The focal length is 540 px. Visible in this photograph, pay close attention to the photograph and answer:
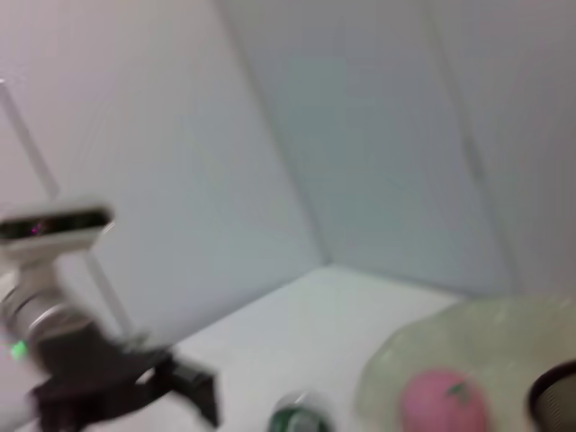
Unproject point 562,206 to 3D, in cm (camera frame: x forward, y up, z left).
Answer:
(49.8, 1.0, -24.4)

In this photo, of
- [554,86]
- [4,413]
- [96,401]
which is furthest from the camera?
[4,413]

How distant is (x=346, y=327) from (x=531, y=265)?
0.244 m

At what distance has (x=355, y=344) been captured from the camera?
25.62 inches

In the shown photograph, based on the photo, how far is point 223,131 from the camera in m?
0.878

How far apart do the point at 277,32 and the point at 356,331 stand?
0.421 metres

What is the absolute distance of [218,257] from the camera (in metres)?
0.899

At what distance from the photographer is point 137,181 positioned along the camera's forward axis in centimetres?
84.2

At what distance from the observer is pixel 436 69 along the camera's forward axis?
55.2cm

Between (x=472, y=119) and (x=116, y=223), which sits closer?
(x=472, y=119)

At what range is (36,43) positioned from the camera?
0.774 metres

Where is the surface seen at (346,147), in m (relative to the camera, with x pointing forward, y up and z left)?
(0.749, 0.096, -0.072)

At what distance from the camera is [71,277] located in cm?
82.1

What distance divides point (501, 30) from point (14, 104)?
2.122ft

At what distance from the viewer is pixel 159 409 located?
0.672m

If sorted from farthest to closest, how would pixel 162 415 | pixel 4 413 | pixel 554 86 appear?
1. pixel 4 413
2. pixel 162 415
3. pixel 554 86

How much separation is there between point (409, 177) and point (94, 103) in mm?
474

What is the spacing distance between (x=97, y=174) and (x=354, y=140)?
1.274 feet

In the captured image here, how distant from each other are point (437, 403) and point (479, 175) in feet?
0.834

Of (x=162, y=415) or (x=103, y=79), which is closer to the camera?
(x=162, y=415)

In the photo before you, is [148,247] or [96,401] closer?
[96,401]

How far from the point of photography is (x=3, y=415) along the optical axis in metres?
0.786

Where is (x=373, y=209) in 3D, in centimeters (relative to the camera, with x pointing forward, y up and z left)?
(76.1, 1.1, -11.2)
